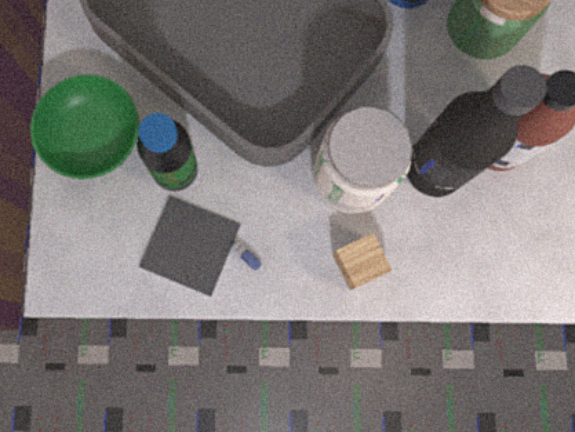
The jar seen at (501, 2) is how far from the camera? A rough figure will do.
Answer: 63 centimeters
The point at (356, 285) is how far from the camera? A rough figure will do.
Answer: 64 centimeters
The point at (258, 129) is how far from the camera? A rough figure will do.
Answer: 70 centimeters
The point at (21, 130) is how far from the camera? A rough figure will do.
Answer: 156 centimeters
The tray seen at (236, 15) is how far from the camera? A rough figure will do.
Answer: 72 centimeters
The bottle seen at (473, 133) is how far from the camera? A rough figure will do.
Answer: 54 centimeters
